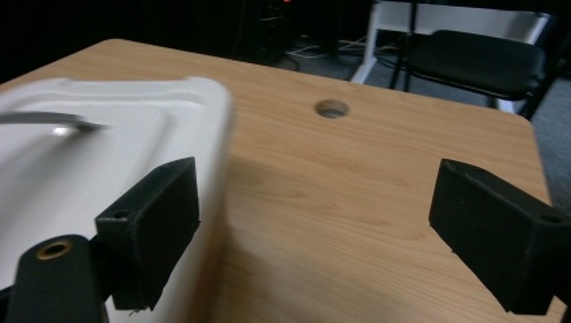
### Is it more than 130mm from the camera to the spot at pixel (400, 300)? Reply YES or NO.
YES

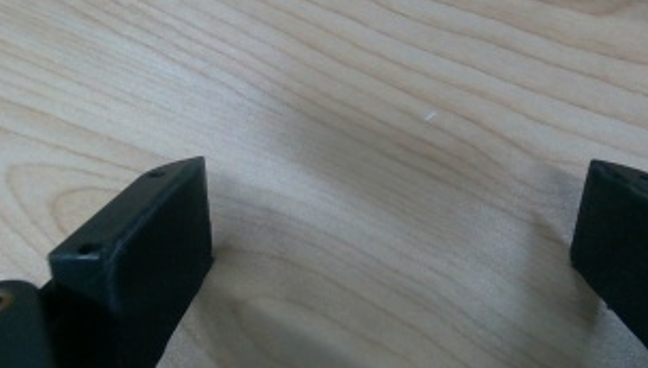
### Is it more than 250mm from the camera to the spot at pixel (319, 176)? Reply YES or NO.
NO

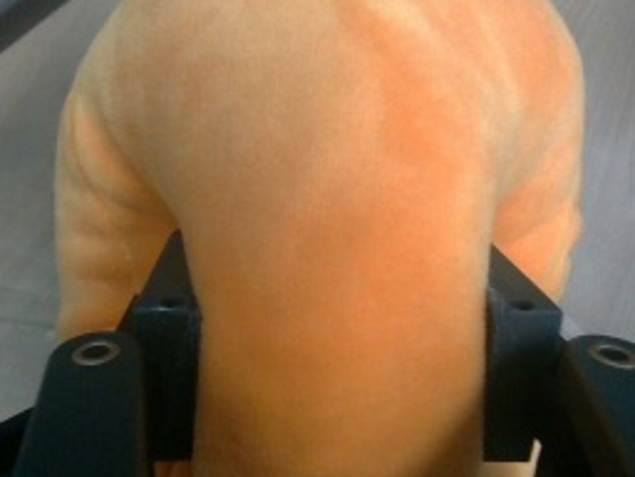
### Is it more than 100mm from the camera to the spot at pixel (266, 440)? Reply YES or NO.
NO

